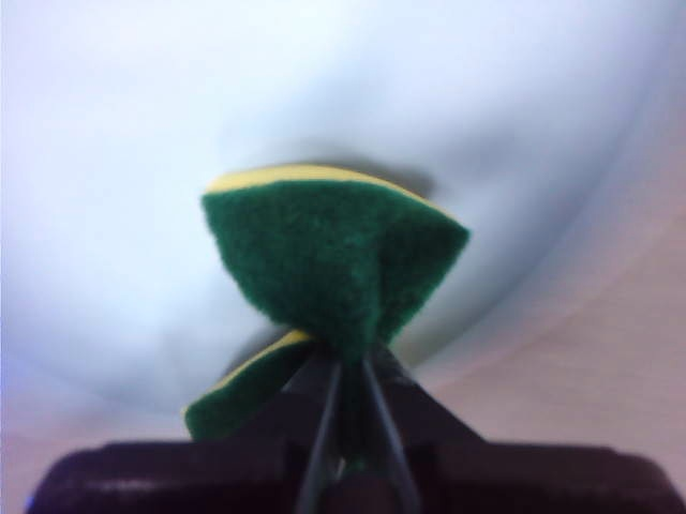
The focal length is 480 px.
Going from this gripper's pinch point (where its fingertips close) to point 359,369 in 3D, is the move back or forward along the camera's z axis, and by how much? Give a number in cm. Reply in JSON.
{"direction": "back", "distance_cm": 2.1}

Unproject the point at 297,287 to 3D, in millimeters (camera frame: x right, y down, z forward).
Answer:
(-16, 10, 145)

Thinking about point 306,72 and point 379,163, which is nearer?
point 306,72

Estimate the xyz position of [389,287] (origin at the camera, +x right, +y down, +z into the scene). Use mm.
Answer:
(12, 10, 157)

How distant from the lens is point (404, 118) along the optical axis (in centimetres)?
16.8

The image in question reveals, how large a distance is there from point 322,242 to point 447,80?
71mm

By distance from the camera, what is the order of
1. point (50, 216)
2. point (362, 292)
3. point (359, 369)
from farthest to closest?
point (50, 216), point (362, 292), point (359, 369)

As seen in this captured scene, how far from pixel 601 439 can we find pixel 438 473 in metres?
0.222

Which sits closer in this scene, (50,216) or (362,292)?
(362,292)

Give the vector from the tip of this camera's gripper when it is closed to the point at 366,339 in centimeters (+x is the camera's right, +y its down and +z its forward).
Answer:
(0.4, -0.3, 0.0)

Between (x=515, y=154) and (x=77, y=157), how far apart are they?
0.486 feet

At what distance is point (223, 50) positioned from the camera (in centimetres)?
14.8

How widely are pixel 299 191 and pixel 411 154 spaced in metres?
0.051

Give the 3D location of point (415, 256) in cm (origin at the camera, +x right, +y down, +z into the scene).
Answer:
(2.1, 0.0, 15.8)

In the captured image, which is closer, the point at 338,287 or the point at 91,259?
the point at 338,287

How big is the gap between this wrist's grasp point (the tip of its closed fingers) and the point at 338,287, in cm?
1.8

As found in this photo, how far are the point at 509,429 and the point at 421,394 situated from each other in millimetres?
157

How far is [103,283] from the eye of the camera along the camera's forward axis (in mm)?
171

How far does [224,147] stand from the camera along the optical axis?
0.545 feet

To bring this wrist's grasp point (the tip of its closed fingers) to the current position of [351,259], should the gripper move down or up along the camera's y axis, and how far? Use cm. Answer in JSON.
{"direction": "up", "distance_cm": 2.5}

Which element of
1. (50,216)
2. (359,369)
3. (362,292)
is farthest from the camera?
(50,216)

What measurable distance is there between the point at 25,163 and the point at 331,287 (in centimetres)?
10.5

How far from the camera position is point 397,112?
16.7cm

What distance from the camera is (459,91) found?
0.538ft

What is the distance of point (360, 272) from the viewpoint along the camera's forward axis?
5.50 inches

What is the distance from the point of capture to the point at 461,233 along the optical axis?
0.535ft

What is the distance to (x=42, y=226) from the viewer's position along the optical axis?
15.9 centimetres
